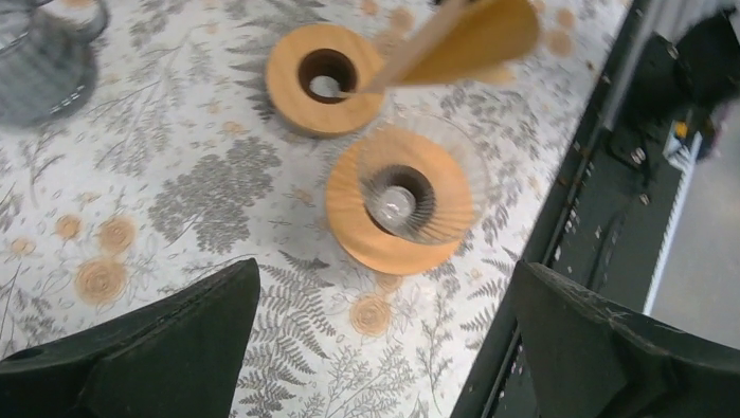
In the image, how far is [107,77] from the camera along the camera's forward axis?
44.3 cm

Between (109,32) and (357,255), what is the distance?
13.27 inches

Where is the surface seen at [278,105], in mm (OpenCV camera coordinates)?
(-87, -99, 443)

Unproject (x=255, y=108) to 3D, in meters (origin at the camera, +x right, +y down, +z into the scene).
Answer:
(-0.114, -0.101, 0.464)

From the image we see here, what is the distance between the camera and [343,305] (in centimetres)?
43.3

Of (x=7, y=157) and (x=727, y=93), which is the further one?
(x=727, y=93)

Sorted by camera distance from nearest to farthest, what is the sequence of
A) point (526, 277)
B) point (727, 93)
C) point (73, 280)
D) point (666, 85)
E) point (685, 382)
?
point (685, 382), point (526, 277), point (73, 280), point (727, 93), point (666, 85)

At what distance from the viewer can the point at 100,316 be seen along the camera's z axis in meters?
0.392

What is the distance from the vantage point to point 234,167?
44.5 centimetres

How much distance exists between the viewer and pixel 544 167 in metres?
0.512

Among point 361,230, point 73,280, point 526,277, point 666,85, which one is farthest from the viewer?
point 666,85

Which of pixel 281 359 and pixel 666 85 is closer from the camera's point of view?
pixel 281 359

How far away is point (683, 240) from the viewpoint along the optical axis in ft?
1.710

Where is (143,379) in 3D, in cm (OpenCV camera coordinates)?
(-4.0, 3.1, 8.2)

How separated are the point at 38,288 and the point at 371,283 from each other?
28.3cm

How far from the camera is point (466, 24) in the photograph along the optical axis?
0.206 m

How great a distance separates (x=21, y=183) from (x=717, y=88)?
2.174ft

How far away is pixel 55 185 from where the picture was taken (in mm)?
412

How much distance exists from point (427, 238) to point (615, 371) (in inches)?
11.11

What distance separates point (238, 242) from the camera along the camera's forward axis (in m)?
0.428

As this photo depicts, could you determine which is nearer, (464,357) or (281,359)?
(281,359)

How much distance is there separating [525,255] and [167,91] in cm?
40.1

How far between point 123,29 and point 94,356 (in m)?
0.476
